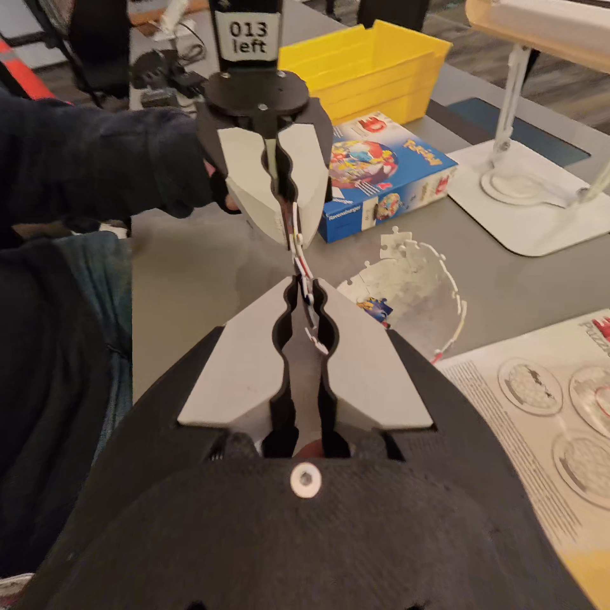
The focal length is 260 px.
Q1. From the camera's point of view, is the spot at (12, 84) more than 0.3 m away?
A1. Yes

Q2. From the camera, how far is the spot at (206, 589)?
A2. Estimated at 3.8 cm.

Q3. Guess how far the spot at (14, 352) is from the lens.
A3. About 24.5 cm.

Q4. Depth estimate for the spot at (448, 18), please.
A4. Roughly 282.6 cm.

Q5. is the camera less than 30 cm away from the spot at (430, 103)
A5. No

